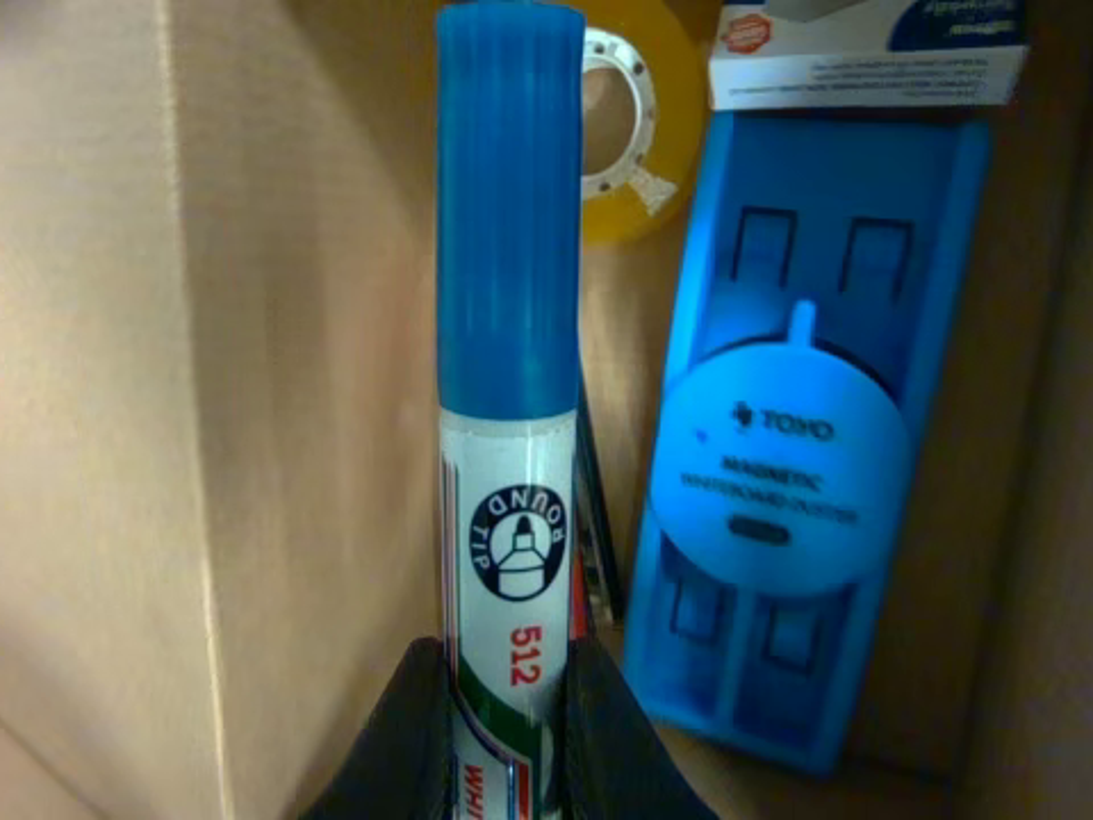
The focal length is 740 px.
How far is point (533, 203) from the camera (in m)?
0.07
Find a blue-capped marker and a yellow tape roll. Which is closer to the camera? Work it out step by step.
Blue-capped marker: at (506, 42), depth ≈ 6.9 cm
Yellow tape roll: at (638, 44), depth ≈ 15.5 cm
Compare the depths: 6.9 < 15.5
Closer: blue-capped marker
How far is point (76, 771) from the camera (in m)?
0.17
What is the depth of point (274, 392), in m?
0.13
